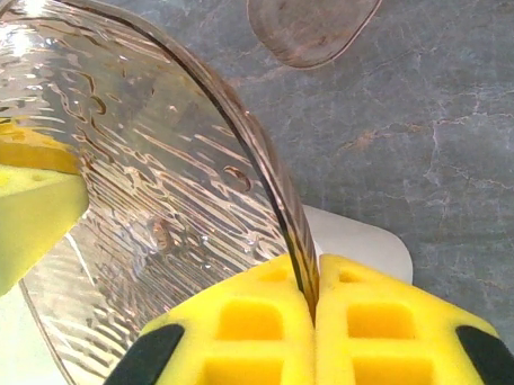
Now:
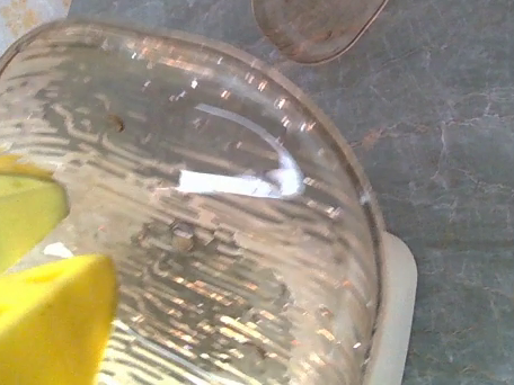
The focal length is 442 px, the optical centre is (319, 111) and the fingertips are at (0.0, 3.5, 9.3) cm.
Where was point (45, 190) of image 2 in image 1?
[65, 183]
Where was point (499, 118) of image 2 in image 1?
[488, 116]
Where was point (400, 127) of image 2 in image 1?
[393, 127]
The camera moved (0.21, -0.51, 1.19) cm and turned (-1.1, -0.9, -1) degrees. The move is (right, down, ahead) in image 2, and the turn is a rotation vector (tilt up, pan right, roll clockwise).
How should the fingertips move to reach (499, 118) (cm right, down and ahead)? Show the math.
Match in image 1: (488, 116)
Lens distortion: small
Corrected for the turn = (488, 116) rotated by (1.1, 0.9, 1) degrees = (496, 111)
Disparity in y = 111 − 118 = -7 px, too small to triangulate
Depth by eye ≈ 31.3 cm
Right of the camera ≈ 12.9 cm
Down from the camera ≈ 0.5 cm
Offset = (right, down, depth) − fingertips = (12.9, 0.5, 31.3) − (0.0, 3.5, 9.3) = (12.9, -3.0, 22.0) cm
Between the fingers? no
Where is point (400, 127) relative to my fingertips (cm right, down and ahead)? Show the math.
Match in image 1: (393, 127)
Lens distortion: small
Corrected for the turn = (393, 127) rotated by (1.1, 0.9, 1) degrees = (400, 120)
Disparity in y = 120 − 127 = -7 px, too small to triangulate
Depth by eye ≈ 35.2 cm
Right of the camera = (x − centre x) × depth / focal length = (400 − 319) × 35.2 / 442 = 6.5 cm
Down from the camera = (y − centre y) × depth / focal length = (127 − 111) × 35.2 / 442 = 1.3 cm
Offset = (right, down, depth) − fingertips = (6.5, 1.3, 35.2) − (0.0, 3.5, 9.3) = (6.5, -2.2, 25.9) cm
Between the fingers? no
